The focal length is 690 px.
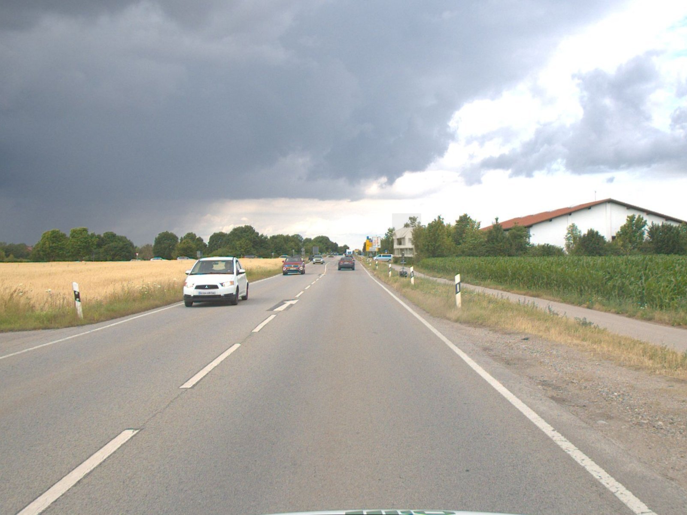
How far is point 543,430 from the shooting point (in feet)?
19.8

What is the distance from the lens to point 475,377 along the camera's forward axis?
879 cm

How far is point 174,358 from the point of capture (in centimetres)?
1056

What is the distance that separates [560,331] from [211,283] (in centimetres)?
1303

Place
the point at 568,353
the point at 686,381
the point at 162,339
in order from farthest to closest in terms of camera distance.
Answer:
the point at 162,339 → the point at 568,353 → the point at 686,381

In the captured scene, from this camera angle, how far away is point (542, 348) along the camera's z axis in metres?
11.0

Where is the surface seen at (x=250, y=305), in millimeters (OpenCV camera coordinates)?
(-2914, 1437, 21983)

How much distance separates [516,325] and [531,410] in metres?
7.06

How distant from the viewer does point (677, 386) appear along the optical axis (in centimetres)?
787

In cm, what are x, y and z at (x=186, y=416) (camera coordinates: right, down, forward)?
(-146, 142, 652)

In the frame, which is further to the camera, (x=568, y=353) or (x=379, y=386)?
(x=568, y=353)

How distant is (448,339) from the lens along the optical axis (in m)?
12.8

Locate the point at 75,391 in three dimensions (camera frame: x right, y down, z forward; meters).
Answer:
(-3.09, 1.47, 8.11)

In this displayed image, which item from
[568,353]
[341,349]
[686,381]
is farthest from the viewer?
[341,349]

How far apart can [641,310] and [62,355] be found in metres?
14.9

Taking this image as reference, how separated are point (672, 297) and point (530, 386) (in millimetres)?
15713

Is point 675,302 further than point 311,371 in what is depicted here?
Yes

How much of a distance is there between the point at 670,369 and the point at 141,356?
25.0 ft

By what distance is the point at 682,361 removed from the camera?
9478 millimetres

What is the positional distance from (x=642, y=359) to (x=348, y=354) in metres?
4.27

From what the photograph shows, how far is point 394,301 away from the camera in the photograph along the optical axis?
75.9ft

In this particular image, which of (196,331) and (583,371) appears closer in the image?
(583,371)

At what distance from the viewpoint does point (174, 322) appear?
1681cm
